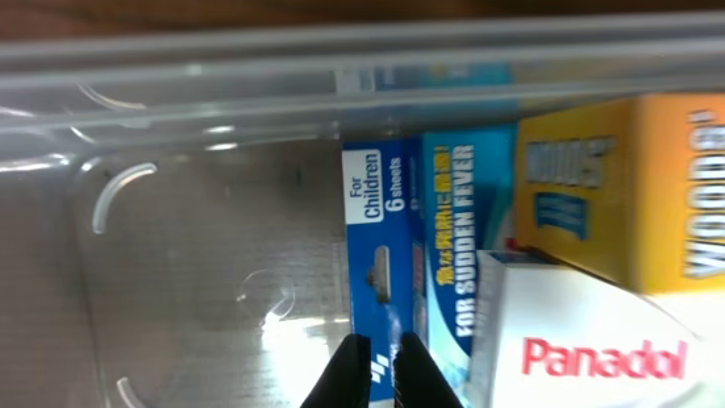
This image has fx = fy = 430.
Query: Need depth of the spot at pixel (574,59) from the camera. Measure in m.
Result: 0.160
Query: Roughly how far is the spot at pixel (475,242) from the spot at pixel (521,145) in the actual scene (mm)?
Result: 33
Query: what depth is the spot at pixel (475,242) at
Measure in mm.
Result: 136
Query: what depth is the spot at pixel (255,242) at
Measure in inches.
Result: 6.2
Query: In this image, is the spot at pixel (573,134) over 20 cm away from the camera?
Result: no
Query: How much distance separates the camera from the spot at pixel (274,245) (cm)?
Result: 15.8
